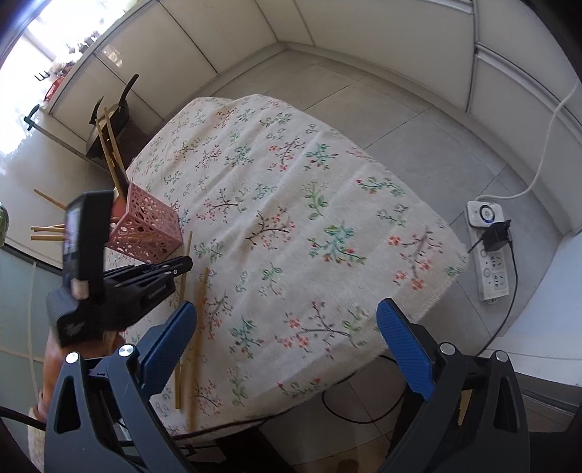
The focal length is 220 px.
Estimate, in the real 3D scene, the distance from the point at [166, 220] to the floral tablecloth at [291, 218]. approximately 18.4 cm
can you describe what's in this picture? a robot's or hand-held gripper is over a table with a flowery cloth, with wooden sticks and a basket on it, while another black device is held up at the left and the floor around is tiled.
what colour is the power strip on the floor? the power strip is white.
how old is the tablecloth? can't tell from the photo.
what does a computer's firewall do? it filters network traffic to block unwanted connections.
